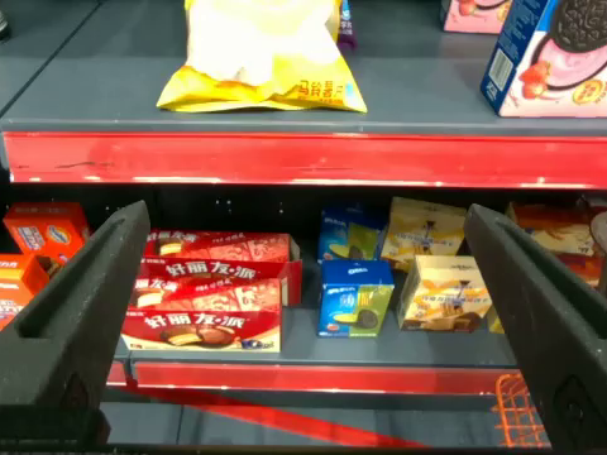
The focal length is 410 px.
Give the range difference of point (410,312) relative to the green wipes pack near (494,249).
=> Not found.
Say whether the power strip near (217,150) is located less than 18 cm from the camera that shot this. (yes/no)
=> Not in the image.
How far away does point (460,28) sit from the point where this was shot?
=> 46.6 cm.
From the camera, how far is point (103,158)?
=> 32.7 cm.
